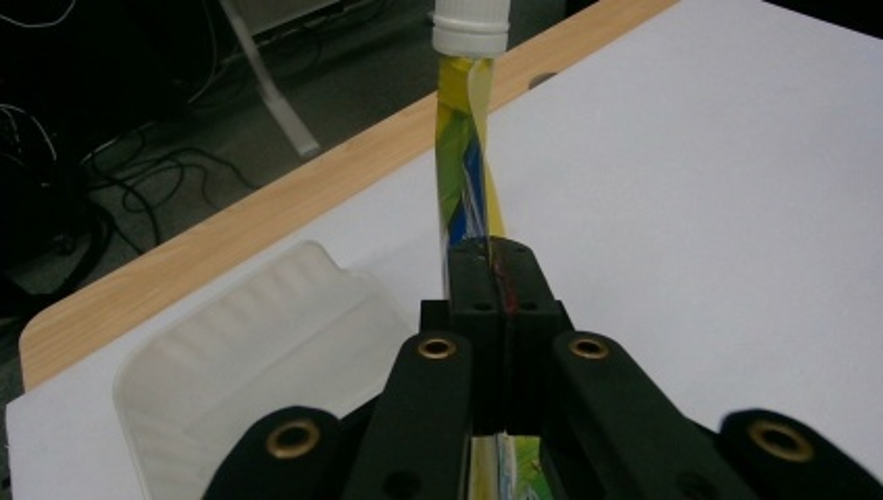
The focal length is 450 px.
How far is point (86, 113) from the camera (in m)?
1.53
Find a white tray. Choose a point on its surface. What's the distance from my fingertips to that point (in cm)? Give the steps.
Where the fingertips would meet: pixel (480, 280), depth ≈ 11.4 cm
White tray: pixel (259, 353), depth ≈ 27.9 cm
Ahead = object depth - fingertip depth = 27.9 - 11.4 = 16.5 cm
Right of the fingertips ≈ -12.3 cm
Down from the fingertips ≈ 5.6 cm
Straight-line distance = √(ahead² + right² + down²) = √(16.5² + (-12.3)² + 5.6²) = 21.3 cm
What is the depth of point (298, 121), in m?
1.41
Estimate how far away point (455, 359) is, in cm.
7.1
